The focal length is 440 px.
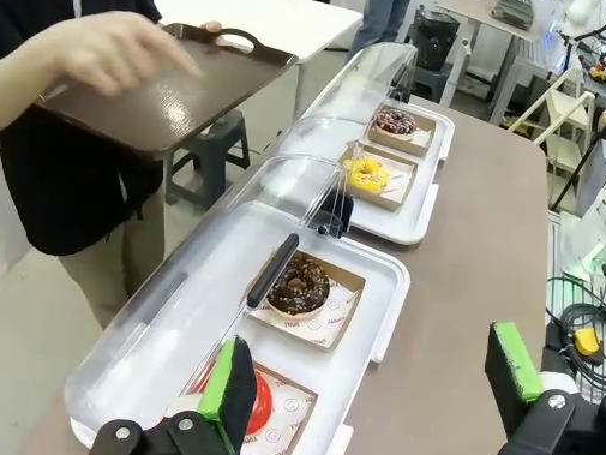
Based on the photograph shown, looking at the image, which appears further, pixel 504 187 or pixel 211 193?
pixel 211 193

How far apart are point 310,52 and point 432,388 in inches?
40.16

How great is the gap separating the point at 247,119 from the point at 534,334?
2.077m

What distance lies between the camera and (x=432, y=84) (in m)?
2.454

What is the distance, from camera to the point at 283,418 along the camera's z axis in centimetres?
49.3

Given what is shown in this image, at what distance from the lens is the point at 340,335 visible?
22.73 inches

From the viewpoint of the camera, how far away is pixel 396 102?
0.998 meters

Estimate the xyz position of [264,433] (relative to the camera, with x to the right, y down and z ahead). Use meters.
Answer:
(-0.048, 0.245, 0.476)

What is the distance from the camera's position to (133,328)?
0.416 metres

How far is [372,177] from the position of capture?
0.785 m

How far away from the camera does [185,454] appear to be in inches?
3.37

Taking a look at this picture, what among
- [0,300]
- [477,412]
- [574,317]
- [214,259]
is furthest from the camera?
[0,300]

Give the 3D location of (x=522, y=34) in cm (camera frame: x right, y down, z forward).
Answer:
(112.8, -99.8, 189.4)

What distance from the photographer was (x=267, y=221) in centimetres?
49.3

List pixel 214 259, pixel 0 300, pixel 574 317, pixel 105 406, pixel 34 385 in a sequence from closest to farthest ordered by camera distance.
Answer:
pixel 105 406, pixel 214 259, pixel 574 317, pixel 34 385, pixel 0 300

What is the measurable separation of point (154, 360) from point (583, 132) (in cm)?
225.9

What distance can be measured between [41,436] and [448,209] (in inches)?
30.01

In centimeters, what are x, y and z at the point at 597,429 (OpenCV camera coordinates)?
(6.7, 4.8, 7.7)

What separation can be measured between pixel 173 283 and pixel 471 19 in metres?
2.284

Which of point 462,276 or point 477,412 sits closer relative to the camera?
point 477,412

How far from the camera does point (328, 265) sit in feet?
2.074

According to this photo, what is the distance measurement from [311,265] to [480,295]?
0.285 metres
